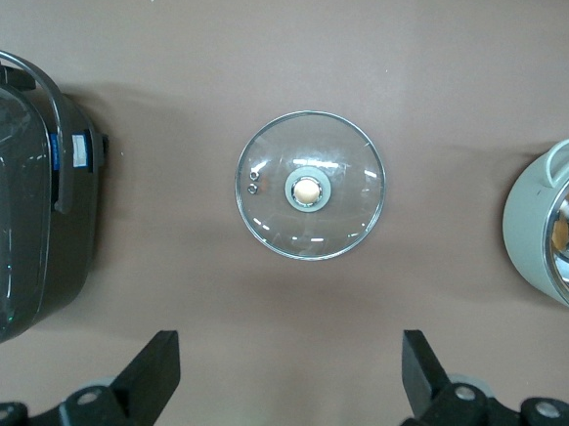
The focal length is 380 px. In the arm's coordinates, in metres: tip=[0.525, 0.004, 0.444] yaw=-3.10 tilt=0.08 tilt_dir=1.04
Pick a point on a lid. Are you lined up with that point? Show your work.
Lid: pixel (309, 187)
Spot straight below the gripper: (320, 195)
Error right in the image ≈ -0.016 m
Error up in the image ≈ 0.014 m
Image right, in the arm's axes = (cos(yaw), sin(yaw)) = (cos(-3.10), sin(-3.10)) = (-0.999, -0.042)
Image up, in the arm's axes = (-sin(yaw), cos(yaw)) = (0.042, -0.999)
Move = error right × image right + error up × image up = -0.016 × (-0.999, -0.042) + 0.014 × (0.042, -0.999) = (0.017, -0.013) m
Target = tip + move = (0.525, 0.004) + (0.017, -0.013) = (0.542, -0.009) m
Distance to move = √(0.017² + (-0.013)²) = 0.021 m
Lined up (within 0.02 m)? 0.021 ≥ 0.02, so no
